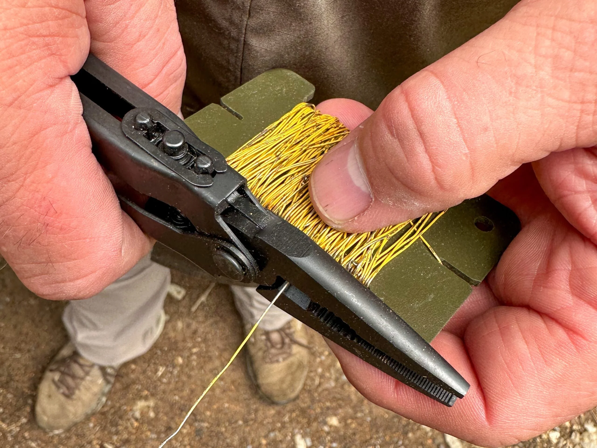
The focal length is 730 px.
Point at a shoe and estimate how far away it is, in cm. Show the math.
Position in the image: (71, 390)
Opposite edges: (41, 426), (94, 364)
Apparent span = √((94 - 41)² + (426 - 364)²) = 82 px
Physical span ≈ 12.8 cm
Distance = focal length × physical span / apparent span = 730 × 12.8 / 82 = 114.0 cm
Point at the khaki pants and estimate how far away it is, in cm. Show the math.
Position in the image: (141, 314)
Opposite edges: (65, 325), (289, 316)
Apparent span = √((289 - 65)² + (325 - 316)²) = 224 px
Physical span ≈ 34.1 cm
Distance = focal length × physical span / apparent span = 730 × 34.1 / 224 = 111.1 cm
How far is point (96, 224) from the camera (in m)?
0.718
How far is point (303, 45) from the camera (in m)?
0.840
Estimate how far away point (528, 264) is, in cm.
74.6
